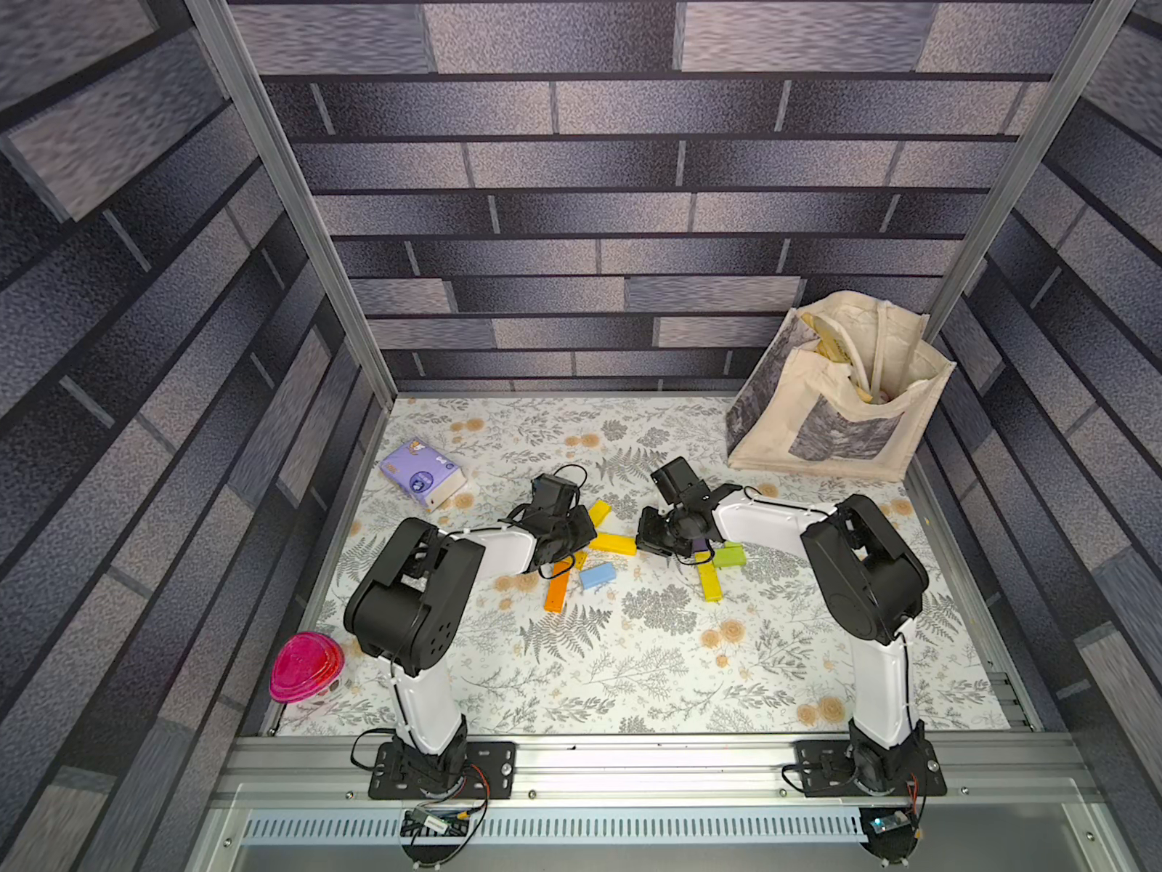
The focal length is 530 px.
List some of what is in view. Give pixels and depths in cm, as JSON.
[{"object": "canvas tote bag", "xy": [836, 384], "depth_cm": 88.9}]
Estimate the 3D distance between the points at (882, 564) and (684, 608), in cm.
41.9
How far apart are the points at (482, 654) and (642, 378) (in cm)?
69.3
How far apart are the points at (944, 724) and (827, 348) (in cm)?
62.5
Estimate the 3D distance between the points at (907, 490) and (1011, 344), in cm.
33.2
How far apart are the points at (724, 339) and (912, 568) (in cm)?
71.4
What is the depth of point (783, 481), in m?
1.090
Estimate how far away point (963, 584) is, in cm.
97.8
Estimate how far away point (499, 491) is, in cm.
107.0
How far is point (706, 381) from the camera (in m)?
1.261
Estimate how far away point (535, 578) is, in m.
0.946
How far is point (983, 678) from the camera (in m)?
0.837
